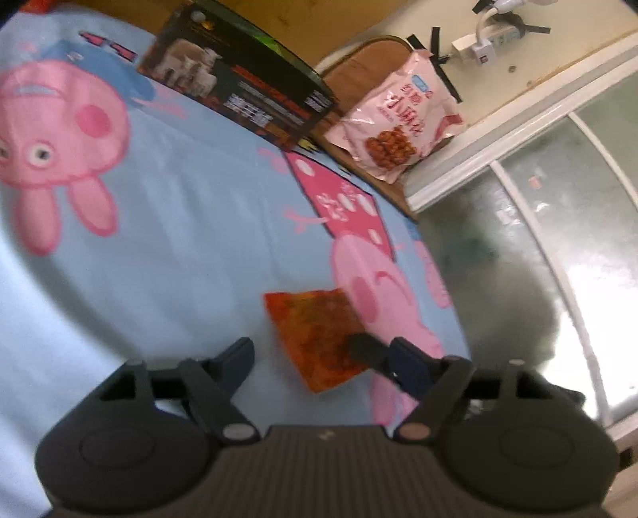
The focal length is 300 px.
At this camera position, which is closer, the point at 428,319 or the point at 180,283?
the point at 180,283

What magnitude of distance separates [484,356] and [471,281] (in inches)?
6.67

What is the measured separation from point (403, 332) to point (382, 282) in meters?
0.06

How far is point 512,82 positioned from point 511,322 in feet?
1.88

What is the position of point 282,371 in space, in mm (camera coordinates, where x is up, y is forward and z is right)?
(-58, 168, -26)

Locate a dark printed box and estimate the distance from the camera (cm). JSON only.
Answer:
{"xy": [243, 88], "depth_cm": 23.7}

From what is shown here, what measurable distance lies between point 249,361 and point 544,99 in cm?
83.2

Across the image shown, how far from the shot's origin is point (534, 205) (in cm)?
53.2

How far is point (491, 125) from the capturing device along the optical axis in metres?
0.59

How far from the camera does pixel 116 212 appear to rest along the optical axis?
0.13 metres

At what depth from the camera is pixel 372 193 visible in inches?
19.12

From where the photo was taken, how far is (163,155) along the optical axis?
0.558ft

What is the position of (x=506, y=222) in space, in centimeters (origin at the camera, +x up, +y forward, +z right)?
(11.6, 57.4, 40.5)

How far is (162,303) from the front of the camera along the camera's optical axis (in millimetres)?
129

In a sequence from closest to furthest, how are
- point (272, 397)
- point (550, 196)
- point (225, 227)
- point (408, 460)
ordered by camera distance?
point (408, 460) → point (272, 397) → point (225, 227) → point (550, 196)

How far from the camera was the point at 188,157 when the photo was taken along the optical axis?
0.19m

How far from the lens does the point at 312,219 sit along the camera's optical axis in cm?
28.3

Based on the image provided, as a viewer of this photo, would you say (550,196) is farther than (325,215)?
Yes
